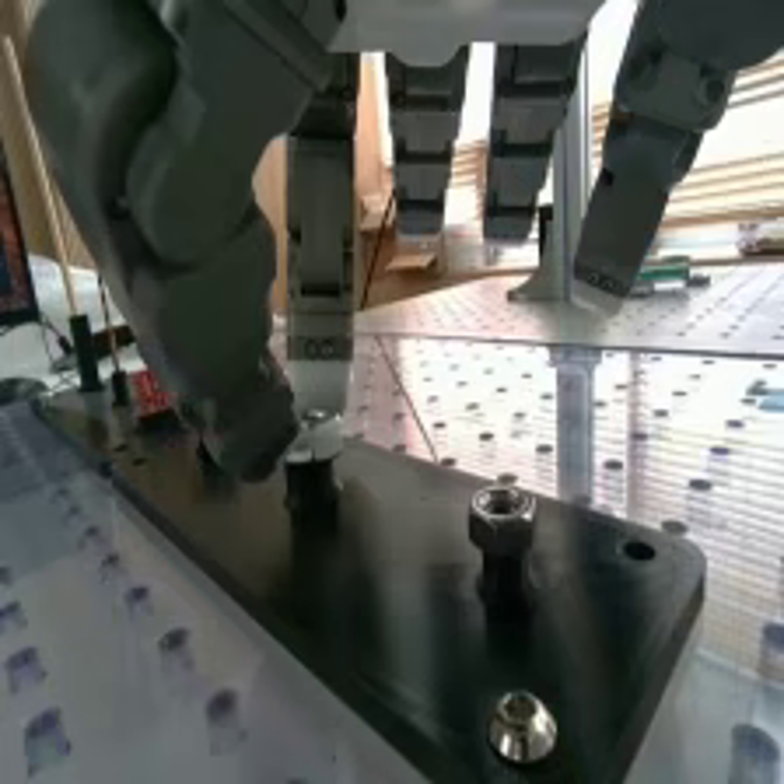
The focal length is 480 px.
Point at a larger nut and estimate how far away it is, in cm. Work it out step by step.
Position in the image: (502, 519)
Opposite edges: (470, 521), (533, 521)
Apparent size = 533 - 470 = 63 px
Real size ~ 1.2 cm
Distance = focal length * real size / apparent size = 480 * 1.2 / 63 = 9.1 cm
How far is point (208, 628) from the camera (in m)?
0.111
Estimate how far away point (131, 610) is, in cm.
12.0
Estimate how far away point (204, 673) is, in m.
0.098
